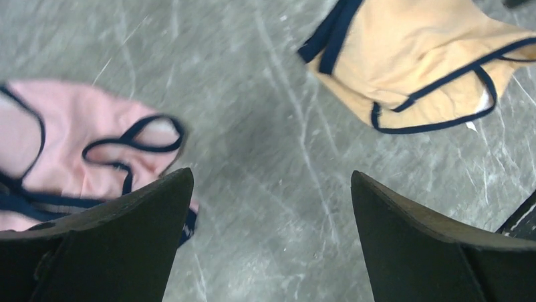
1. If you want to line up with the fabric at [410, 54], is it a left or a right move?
right
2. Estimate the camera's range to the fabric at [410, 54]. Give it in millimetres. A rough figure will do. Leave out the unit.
287
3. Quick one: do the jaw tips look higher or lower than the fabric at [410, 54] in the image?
lower
